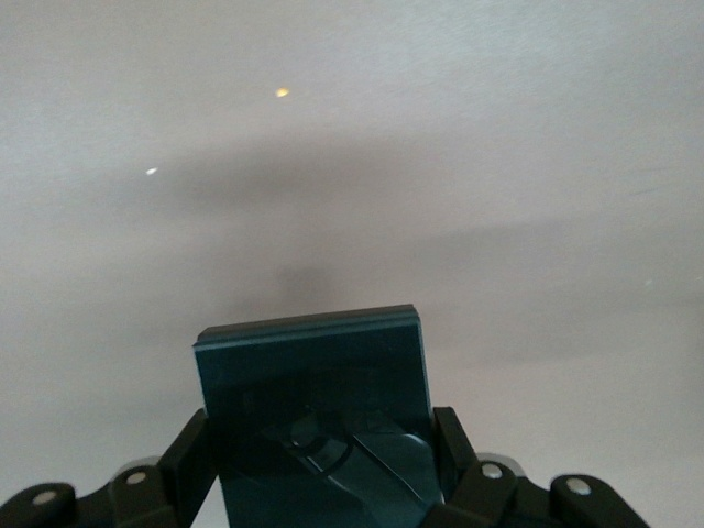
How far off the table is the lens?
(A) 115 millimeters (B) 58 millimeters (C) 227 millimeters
(C)
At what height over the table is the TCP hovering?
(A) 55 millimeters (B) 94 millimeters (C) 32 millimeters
(B)
